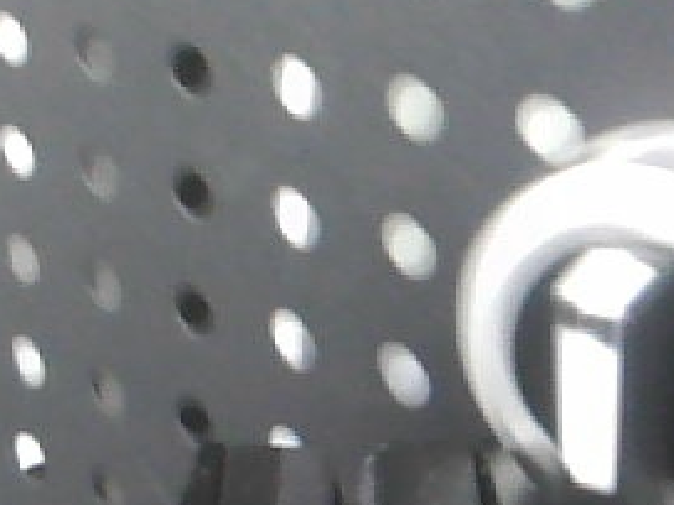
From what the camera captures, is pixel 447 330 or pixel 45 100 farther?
pixel 45 100

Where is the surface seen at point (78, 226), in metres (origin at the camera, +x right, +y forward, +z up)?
(-0.036, 0.171, 0.004)

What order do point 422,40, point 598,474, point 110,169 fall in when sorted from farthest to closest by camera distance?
point 110,169 > point 422,40 > point 598,474

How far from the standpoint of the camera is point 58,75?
165mm

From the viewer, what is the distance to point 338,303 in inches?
5.92

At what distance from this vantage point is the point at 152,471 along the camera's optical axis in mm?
179

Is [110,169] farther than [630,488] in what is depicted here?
Yes

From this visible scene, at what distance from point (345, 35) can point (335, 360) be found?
41mm

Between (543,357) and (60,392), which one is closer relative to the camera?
(543,357)

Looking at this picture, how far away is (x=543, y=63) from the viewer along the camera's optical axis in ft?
0.410

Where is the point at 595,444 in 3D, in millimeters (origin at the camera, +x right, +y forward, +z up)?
(22, 106, -16)

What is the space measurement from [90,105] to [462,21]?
58 mm

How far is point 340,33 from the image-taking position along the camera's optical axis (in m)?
0.139

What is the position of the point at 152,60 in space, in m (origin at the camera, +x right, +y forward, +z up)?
(-0.024, 0.156, 0.024)

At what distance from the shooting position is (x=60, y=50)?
16.3cm

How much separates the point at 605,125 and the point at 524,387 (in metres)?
0.028

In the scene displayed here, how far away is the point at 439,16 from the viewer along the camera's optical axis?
0.429ft

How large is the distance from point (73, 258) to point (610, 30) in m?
0.087

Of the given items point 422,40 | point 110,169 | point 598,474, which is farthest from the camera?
point 110,169

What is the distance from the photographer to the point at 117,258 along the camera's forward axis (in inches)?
6.65

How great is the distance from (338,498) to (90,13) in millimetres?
83

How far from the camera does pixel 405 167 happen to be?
0.139 metres

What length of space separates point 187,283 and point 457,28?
54 millimetres
